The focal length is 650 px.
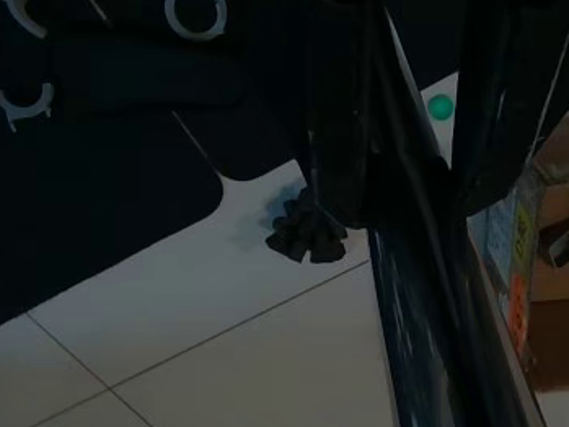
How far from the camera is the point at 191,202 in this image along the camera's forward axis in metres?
0.786

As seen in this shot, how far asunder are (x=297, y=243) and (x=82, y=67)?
288mm

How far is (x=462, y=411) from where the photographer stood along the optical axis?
84 mm

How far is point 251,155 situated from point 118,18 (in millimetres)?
195

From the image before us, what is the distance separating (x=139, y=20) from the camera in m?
0.685

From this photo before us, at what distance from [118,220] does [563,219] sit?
0.551m

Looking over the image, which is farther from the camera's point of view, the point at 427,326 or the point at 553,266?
the point at 553,266

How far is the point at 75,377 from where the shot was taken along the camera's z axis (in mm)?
913

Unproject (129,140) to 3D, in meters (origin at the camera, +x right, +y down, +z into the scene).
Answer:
(-0.170, -0.078, 0.743)

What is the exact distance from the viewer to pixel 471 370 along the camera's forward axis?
0.084 m

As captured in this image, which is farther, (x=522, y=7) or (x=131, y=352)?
(x=131, y=352)

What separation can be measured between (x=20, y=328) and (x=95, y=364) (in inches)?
4.23

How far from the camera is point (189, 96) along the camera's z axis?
711 millimetres

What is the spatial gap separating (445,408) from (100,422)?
37.92 inches

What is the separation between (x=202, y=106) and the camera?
723mm

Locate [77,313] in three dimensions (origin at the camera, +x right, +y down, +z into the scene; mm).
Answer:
(-270, 132, 860)

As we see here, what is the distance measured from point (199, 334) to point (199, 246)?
0.462ft

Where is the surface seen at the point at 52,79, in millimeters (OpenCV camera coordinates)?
(-236, -135, 703)

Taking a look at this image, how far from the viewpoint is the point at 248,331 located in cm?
88.7

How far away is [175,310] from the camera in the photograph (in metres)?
0.866

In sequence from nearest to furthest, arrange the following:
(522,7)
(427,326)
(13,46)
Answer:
1. (522,7)
2. (427,326)
3. (13,46)

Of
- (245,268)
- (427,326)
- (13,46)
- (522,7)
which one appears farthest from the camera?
(245,268)

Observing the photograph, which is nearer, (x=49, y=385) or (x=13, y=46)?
(x=13, y=46)
